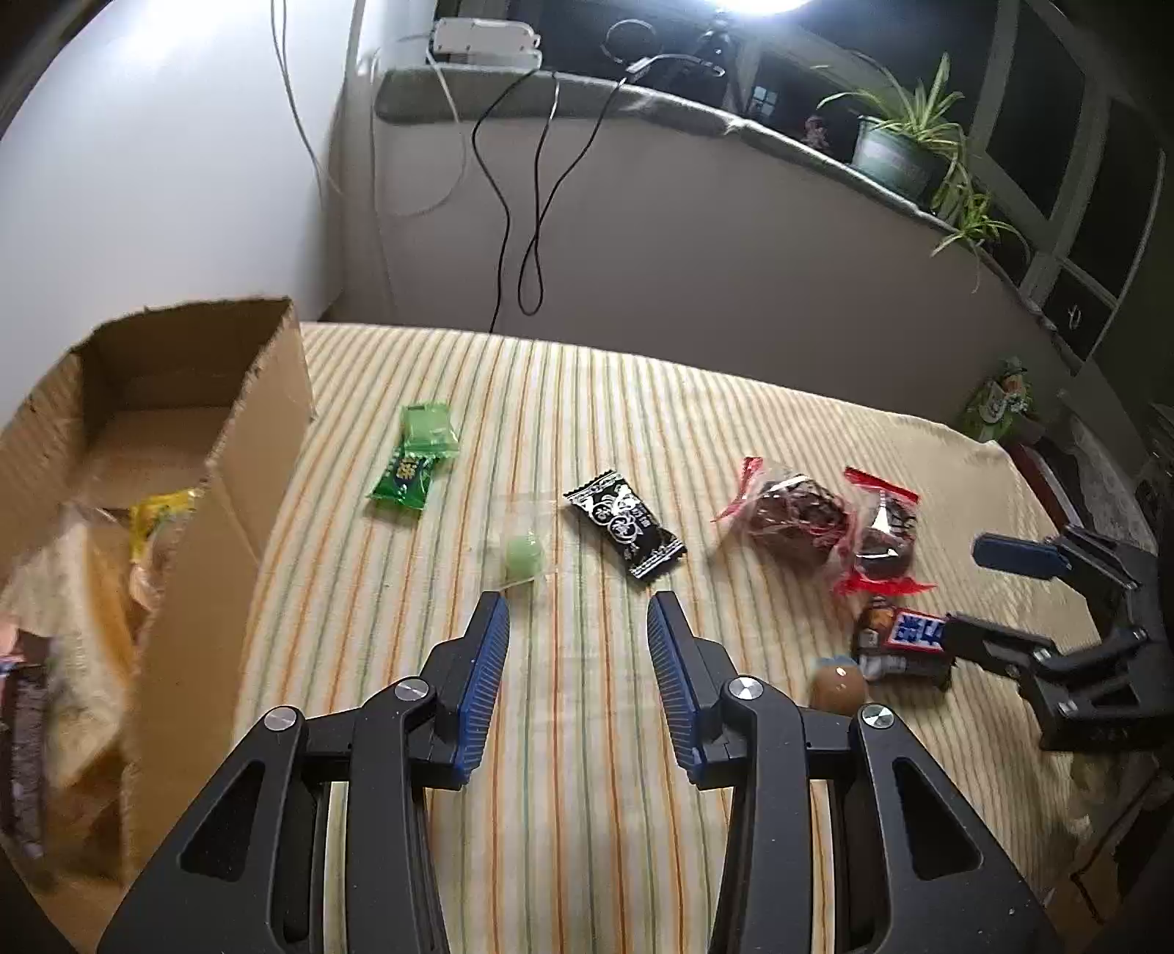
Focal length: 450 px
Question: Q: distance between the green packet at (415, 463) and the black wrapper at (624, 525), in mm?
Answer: about 91 millimetres

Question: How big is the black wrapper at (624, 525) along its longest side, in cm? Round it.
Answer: about 5 centimetres

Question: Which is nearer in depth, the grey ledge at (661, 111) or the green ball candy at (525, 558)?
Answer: the green ball candy

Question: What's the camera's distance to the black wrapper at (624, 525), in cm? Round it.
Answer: about 18 centimetres

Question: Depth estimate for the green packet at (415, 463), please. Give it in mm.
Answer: about 183 millimetres

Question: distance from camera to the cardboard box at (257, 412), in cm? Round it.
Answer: about 13 centimetres

